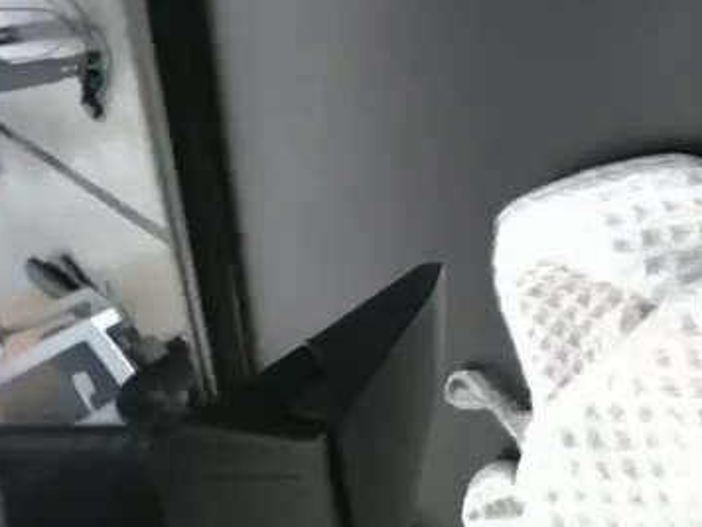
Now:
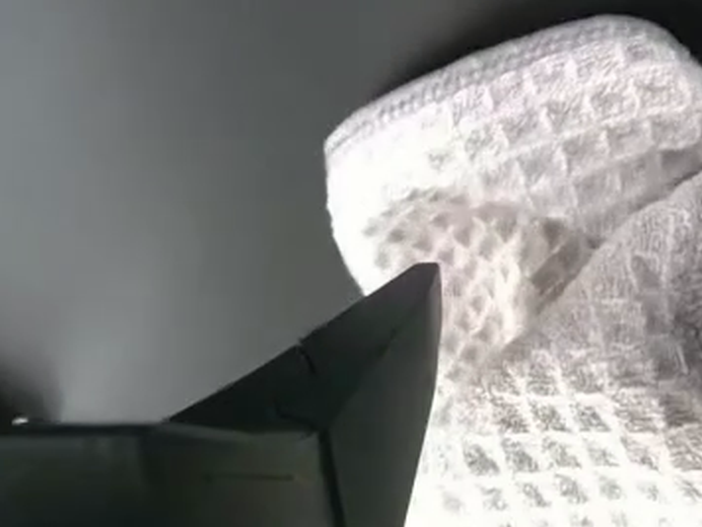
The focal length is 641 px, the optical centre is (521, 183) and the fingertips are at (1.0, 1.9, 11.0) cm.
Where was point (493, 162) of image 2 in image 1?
[597, 241]
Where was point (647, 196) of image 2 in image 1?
[693, 274]
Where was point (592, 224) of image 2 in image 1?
[653, 290]
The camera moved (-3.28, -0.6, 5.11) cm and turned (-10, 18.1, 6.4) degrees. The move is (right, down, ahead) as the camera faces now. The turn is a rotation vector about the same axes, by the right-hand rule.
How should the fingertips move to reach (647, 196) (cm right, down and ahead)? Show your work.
In image 1: (693, 274)
Lens distortion: small
Corrected for the turn = (693, 274) rotated by (10, -18.1, -6.4) degrees = (488, 152)
Disparity in x = 488 − 647 = -159 px
Pixels from centre = 488 − 521 = -33 px
Depth = (focal length × move right − pixels from centre × move ahead) / disparity = (641 × (-3.28) − (-33) × 5.11) / (-159) = (-2102.48 − (-168.63)) / (-159) = -1933.85 / (-159) = 12.2 cm
Right of the camera = (x − centre x) × depth / focal length = (647 − 521) × 12.2 / 641 = 2.4 cm
Down from the camera = (y − centre y) × depth / focal length = (196 − 183) × 12.2 / 641 = 0.2 cm
From the fingertips = (right, down, depth) − fingertips = (2.4, 0.2, 12.2) − (1.0, 1.9, 11.0) = (1.4, -1.7, 1.2) cm
Between the fingers? no
